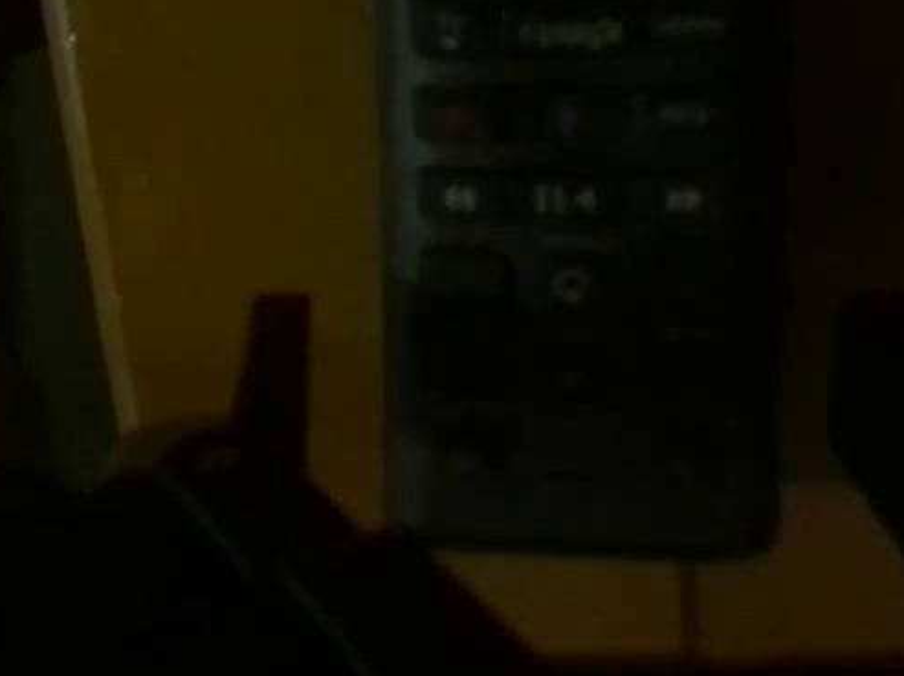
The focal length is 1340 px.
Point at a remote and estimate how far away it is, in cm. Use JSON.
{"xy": [584, 54], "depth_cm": 13.7}
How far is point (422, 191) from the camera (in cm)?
14.1
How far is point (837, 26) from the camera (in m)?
0.17
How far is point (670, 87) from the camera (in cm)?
13.6
